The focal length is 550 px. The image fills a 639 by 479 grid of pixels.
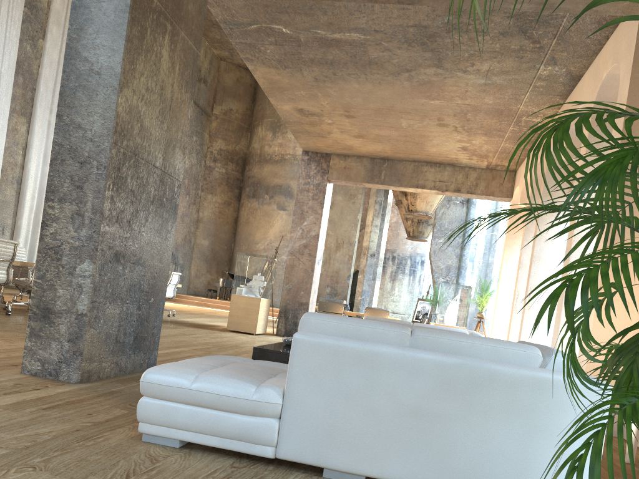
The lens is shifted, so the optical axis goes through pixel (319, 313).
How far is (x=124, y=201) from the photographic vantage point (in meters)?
3.90

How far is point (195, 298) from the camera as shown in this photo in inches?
927

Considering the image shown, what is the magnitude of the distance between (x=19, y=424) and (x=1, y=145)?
1359cm

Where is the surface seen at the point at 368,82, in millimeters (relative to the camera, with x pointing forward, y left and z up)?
(7469, -667, 3148)

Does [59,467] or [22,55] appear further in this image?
[22,55]

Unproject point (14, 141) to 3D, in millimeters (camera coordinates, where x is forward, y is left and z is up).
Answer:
(14150, 7882, 4449)

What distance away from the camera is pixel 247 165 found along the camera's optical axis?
26.7 meters

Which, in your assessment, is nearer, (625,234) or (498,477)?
(498,477)

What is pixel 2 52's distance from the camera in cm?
1320

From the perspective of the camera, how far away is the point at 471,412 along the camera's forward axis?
7.60 feet

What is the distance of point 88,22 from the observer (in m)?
3.69

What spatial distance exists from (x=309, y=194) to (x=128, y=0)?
25.3 ft

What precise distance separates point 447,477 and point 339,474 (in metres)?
0.47

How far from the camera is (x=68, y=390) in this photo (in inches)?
136

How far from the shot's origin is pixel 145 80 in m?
3.94

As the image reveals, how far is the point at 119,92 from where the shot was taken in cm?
365

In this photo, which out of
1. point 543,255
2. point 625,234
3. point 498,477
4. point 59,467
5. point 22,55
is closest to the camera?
point 59,467

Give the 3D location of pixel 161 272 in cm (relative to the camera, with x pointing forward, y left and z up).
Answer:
(462, 133, 35)

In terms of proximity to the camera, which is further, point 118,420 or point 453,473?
point 118,420

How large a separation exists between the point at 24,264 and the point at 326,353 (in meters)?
7.06

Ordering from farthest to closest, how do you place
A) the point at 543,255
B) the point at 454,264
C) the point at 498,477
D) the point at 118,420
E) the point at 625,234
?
the point at 454,264 → the point at 543,255 → the point at 625,234 → the point at 118,420 → the point at 498,477

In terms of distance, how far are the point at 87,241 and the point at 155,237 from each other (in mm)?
790

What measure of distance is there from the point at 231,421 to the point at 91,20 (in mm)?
2966
